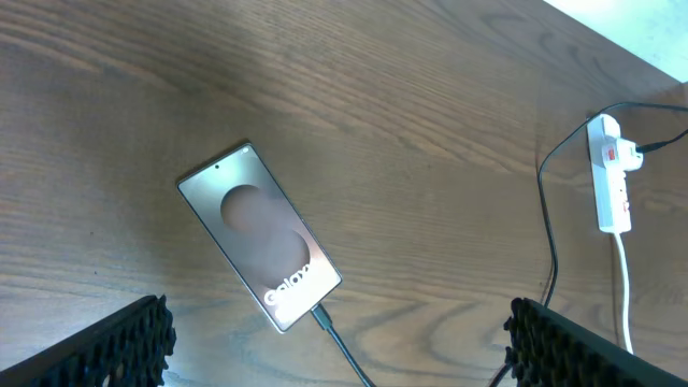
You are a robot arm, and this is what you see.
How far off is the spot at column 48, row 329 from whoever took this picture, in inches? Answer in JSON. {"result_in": 9.8}
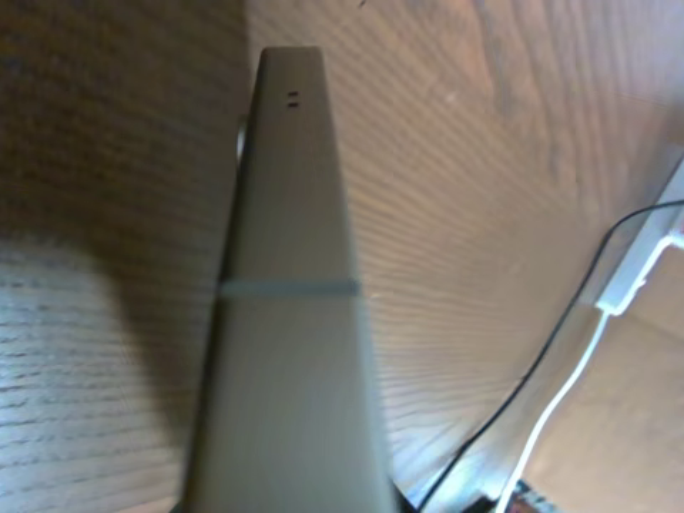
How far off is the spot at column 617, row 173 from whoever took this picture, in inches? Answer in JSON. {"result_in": 14.4}
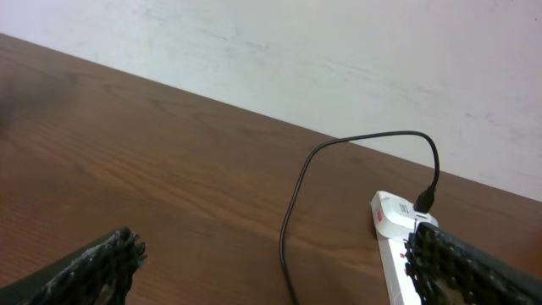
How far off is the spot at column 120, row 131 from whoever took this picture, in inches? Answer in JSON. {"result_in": 17.3}
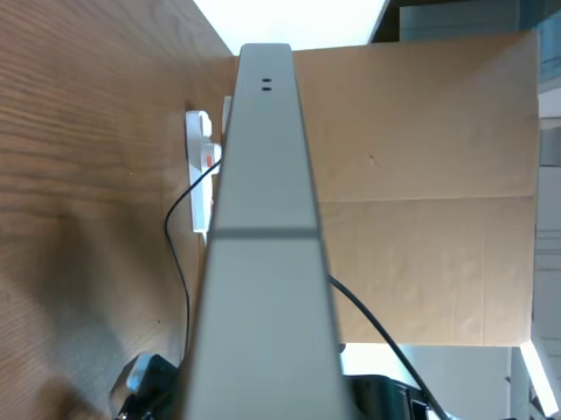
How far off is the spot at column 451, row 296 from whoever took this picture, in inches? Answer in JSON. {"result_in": 41.2}
